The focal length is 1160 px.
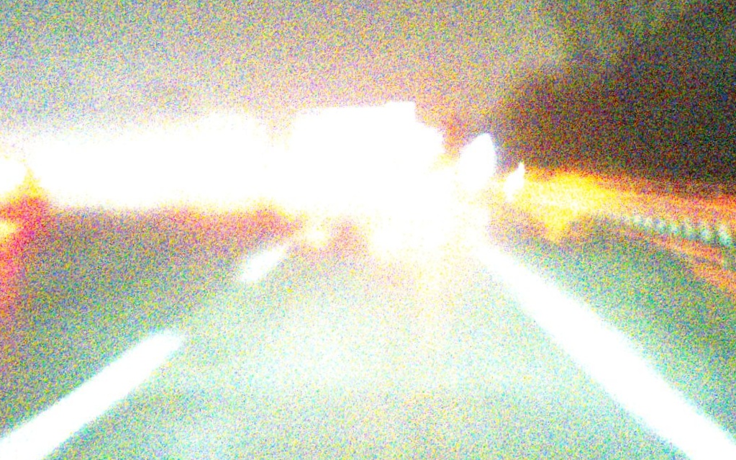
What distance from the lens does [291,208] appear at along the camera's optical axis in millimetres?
51544

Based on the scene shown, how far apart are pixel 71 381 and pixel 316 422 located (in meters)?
2.13

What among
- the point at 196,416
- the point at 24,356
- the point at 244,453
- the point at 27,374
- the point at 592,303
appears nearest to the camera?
the point at 244,453

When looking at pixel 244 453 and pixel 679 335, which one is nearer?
pixel 244 453

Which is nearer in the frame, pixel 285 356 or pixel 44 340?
pixel 285 356

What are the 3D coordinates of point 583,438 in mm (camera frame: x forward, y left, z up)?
(6801, -1257, -1159)

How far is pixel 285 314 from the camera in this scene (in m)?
12.1

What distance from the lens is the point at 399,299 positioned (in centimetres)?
1377

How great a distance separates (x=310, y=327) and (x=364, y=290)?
296cm

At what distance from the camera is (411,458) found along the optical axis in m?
6.50

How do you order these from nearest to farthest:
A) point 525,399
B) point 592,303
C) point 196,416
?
point 196,416
point 525,399
point 592,303

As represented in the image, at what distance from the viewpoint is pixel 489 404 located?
7.88 m

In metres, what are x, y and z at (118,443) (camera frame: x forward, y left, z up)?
(6.63, 1.39, -1.13)

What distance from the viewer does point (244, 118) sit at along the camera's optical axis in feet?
182

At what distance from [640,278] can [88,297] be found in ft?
26.4

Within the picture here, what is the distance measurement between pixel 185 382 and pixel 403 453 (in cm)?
245

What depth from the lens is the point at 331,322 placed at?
11.5m

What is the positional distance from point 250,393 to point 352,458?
190 cm

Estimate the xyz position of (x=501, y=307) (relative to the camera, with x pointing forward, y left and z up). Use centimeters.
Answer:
(1314, -151, -83)

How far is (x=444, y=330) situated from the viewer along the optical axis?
1114cm

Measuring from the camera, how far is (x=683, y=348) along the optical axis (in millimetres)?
10176

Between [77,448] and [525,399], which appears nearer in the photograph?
[77,448]

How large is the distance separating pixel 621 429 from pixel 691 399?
1057mm
